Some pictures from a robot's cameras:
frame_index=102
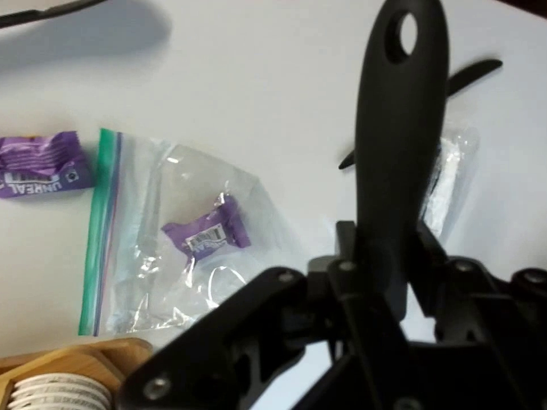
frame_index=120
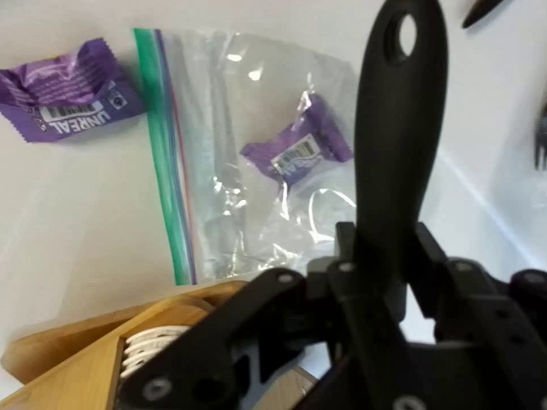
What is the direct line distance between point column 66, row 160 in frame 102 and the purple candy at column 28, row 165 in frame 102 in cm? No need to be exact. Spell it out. two centimetres
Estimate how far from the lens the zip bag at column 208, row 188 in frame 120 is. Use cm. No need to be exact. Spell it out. twenty-nine centimetres
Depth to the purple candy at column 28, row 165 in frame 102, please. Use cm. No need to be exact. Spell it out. twenty-nine centimetres
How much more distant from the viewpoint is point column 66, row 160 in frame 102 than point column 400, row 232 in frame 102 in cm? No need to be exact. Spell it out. fifteen centimetres
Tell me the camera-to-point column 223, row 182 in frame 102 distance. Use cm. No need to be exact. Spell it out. thirty-four centimetres
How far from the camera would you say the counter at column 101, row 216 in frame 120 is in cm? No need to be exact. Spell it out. thirty centimetres
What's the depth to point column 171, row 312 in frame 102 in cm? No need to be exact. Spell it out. thirty-nine centimetres
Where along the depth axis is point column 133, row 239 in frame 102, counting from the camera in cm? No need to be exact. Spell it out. thirty-five centimetres
